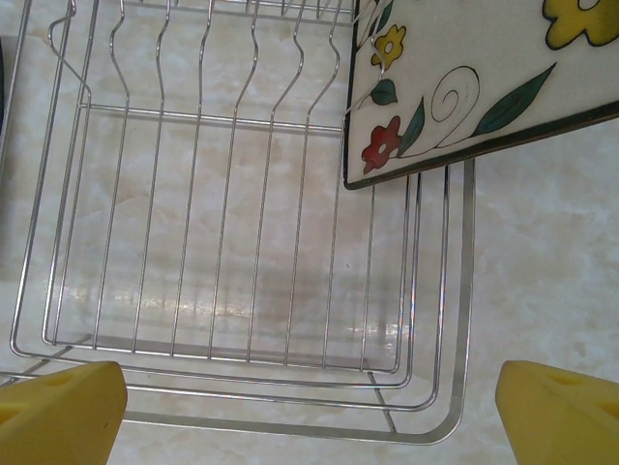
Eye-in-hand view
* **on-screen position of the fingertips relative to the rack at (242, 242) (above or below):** below
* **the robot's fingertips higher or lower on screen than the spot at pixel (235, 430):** higher
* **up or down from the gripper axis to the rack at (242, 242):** down
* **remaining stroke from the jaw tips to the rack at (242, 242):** 23 cm
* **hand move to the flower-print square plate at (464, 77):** right by 9 cm, up by 6 cm and forward by 17 cm
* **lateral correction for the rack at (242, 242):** left
